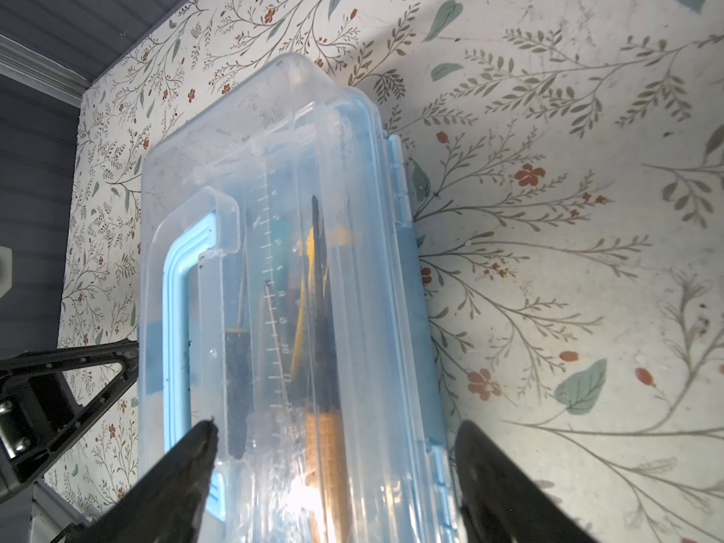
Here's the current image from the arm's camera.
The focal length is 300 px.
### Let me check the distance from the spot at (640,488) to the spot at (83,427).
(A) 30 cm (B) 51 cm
A

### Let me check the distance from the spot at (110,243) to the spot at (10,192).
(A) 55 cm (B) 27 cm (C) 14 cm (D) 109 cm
B

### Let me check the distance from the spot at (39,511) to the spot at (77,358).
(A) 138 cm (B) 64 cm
B

